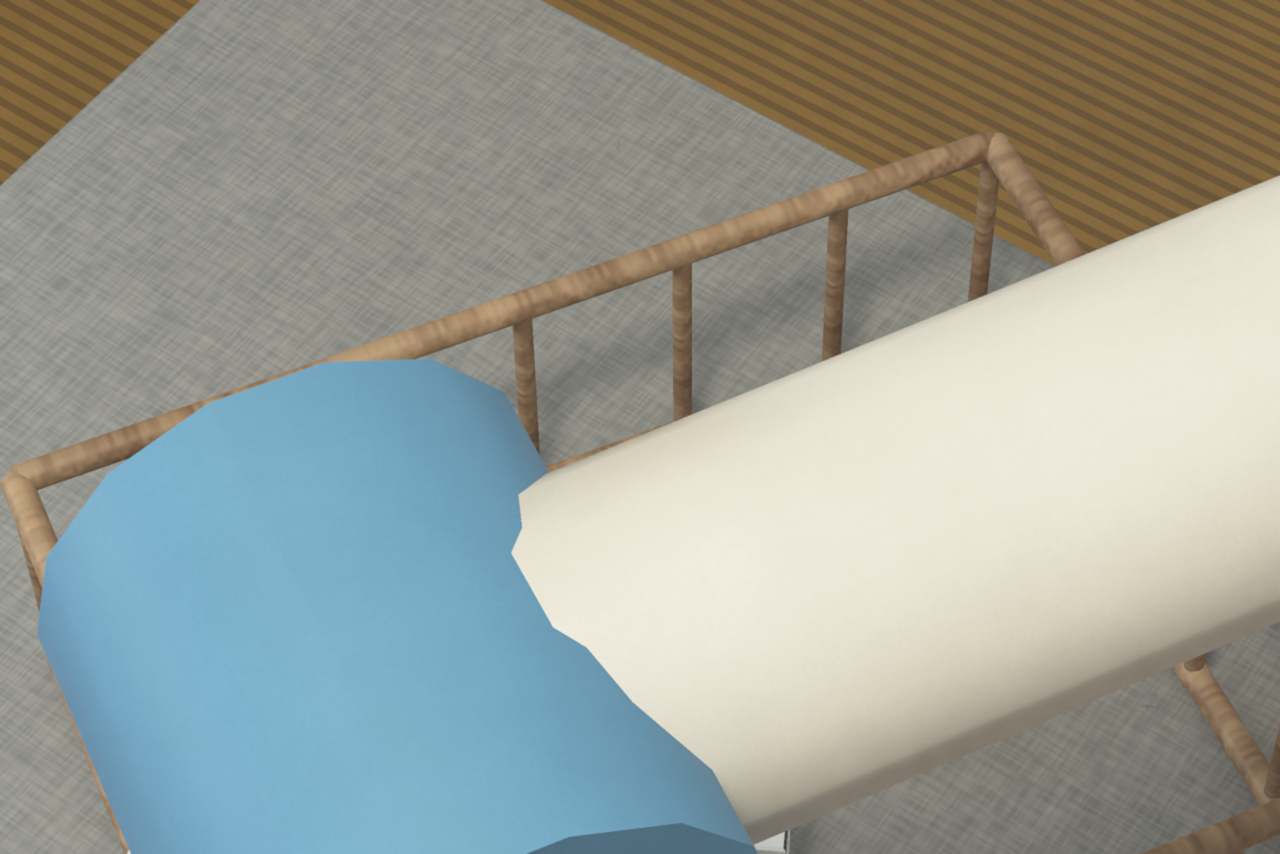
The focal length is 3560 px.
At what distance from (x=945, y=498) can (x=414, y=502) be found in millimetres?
85

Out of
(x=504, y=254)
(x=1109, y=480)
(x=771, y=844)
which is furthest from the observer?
(x=504, y=254)

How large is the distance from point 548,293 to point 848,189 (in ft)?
0.32

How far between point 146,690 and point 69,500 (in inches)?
21.57

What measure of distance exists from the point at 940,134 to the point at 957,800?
1370 mm

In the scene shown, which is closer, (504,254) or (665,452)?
(665,452)

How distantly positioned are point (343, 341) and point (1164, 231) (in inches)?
22.59

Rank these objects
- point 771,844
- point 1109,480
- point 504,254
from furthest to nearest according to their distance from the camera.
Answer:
point 504,254 → point 771,844 → point 1109,480

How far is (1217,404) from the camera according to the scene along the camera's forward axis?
57.4cm

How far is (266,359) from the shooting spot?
1138 millimetres

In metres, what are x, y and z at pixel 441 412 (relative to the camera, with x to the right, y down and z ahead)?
(-0.033, -0.002, 0.587)

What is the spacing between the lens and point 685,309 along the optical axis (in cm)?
105.8

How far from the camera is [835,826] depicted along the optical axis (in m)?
1.03

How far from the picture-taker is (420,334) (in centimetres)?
101.7

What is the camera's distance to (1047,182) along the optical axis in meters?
2.34

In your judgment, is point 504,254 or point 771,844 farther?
point 504,254

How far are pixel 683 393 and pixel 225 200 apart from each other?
0.19 m

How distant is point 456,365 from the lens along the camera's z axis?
44.72 inches

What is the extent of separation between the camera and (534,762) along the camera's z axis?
538 mm

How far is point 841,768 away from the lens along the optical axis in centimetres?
57.7

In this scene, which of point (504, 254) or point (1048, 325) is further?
point (504, 254)

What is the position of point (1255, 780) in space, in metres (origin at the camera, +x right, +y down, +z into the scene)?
(0.178, 0.102, 1.029)

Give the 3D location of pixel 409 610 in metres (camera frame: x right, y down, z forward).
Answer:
(-0.036, 0.029, 0.554)
